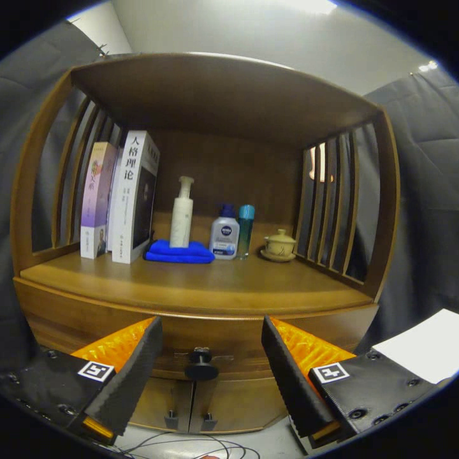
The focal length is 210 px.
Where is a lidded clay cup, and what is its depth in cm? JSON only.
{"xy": [278, 246], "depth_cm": 48.7}
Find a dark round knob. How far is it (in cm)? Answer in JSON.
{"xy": [200, 364], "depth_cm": 17.9}
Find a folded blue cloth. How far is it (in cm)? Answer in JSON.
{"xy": [178, 251], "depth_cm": 38.9}
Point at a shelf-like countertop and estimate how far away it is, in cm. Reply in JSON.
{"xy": [195, 281], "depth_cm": 29.8}
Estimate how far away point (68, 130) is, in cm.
58.4
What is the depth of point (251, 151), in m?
0.554
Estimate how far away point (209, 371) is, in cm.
17.8
